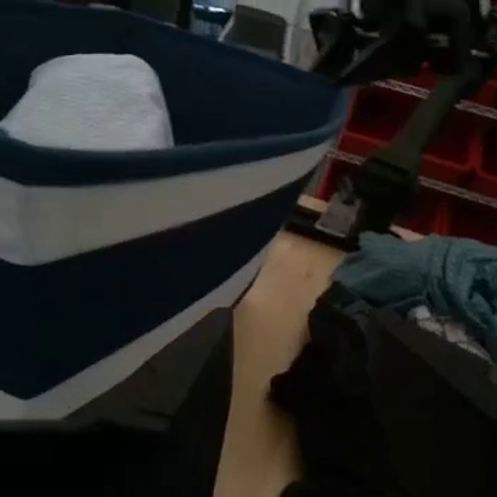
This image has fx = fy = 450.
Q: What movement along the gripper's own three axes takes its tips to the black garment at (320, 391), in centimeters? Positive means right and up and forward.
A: (3.9, -18.2, 21.6)
